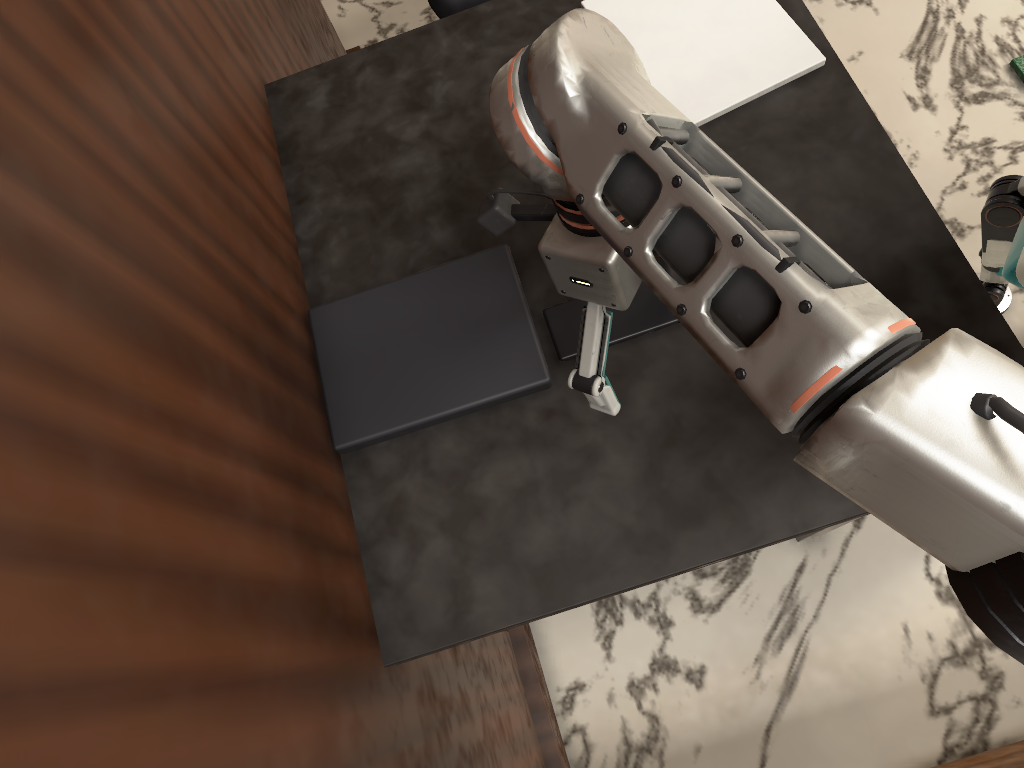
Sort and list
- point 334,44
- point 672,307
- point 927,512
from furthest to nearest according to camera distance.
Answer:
point 334,44
point 672,307
point 927,512

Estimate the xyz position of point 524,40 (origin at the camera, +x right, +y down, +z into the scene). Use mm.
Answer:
(15, -405, 803)

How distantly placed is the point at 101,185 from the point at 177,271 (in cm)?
7.4

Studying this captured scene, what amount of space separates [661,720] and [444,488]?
838 mm

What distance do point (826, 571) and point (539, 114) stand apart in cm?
115.8

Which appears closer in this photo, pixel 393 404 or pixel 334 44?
pixel 393 404

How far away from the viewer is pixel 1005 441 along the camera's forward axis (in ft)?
0.86

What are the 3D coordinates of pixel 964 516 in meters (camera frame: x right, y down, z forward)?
(0.178, 0.052, 0.268)

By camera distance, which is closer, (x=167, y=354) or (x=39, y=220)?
(x=39, y=220)

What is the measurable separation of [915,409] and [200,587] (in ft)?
1.19

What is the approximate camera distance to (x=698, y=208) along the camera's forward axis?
0.32 meters

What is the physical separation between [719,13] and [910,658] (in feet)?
3.59

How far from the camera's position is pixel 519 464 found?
0.64 m

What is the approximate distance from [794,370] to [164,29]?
0.60 meters

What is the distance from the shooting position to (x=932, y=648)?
118.9cm

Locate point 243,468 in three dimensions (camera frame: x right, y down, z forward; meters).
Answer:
(-0.184, 0.058, 0.468)

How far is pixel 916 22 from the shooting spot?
161.1 centimetres

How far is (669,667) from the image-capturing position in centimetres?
124.8

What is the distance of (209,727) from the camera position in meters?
0.34

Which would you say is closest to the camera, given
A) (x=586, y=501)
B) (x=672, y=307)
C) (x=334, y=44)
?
(x=672, y=307)

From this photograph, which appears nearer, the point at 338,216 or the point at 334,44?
the point at 338,216

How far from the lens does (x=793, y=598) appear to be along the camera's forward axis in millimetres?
1251

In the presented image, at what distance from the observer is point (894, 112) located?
1543 millimetres
